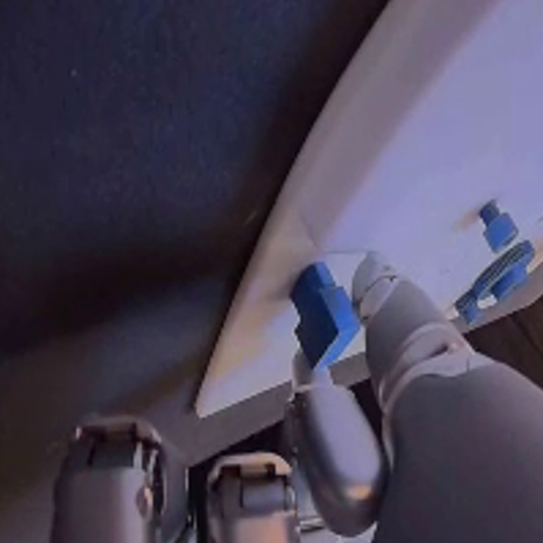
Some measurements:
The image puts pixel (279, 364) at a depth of 19.3 centimetres.
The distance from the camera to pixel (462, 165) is 9.8 centimetres.
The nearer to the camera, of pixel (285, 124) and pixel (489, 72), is pixel (489, 72).
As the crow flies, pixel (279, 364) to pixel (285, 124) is 12.0 centimetres.
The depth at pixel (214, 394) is 17.6 centimetres.
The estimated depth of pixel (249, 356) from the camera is 16.7 centimetres.
